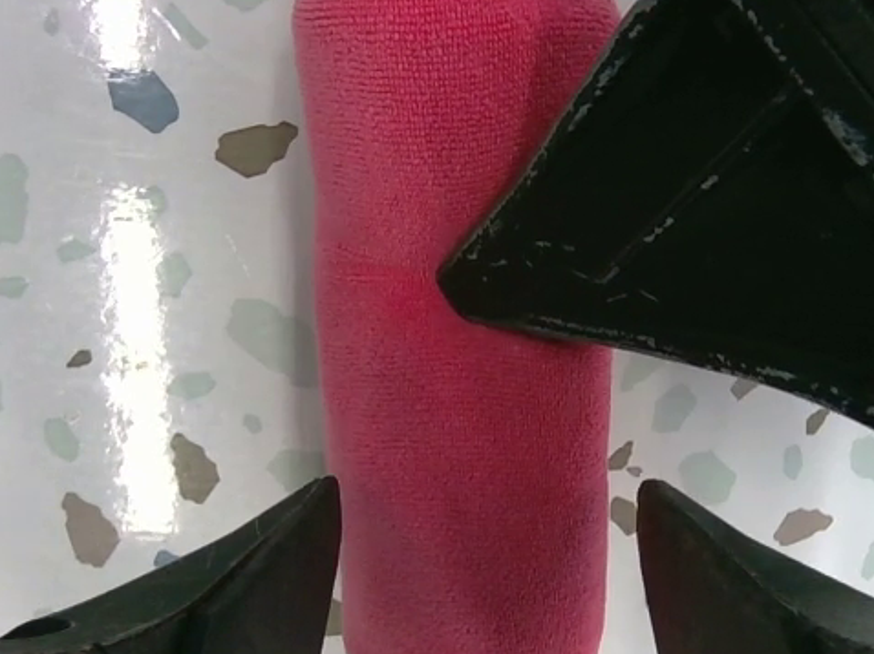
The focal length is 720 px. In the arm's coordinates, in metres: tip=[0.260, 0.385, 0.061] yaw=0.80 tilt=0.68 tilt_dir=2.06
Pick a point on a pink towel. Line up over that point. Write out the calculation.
Pink towel: at (439, 66)
Going straight down, the gripper lands at: (486, 497)
Error right in the picture ≈ -0.010 m
Error up in the picture ≈ 0.081 m
Picture right, in the arm's axes = (cos(yaw), sin(yaw)) = (cos(0.80), sin(0.80)) = (0.697, 0.717)
Picture up, in the arm's axes = (-sin(yaw), cos(yaw)) = (-0.717, 0.697)
Move = error right × picture right + error up × picture up = -0.010 × (0.697, 0.717) + 0.081 × (-0.717, 0.697) = (-0.065, 0.049) m
Target = tip + move = (0.260, 0.385) + (-0.065, 0.049) = (0.195, 0.434) m
Length of the move = √((-0.065)² + 0.049²) = 0.081 m
Lined up to begin with (within 0.02 m)? 0.081 ≥ 0.02, so no
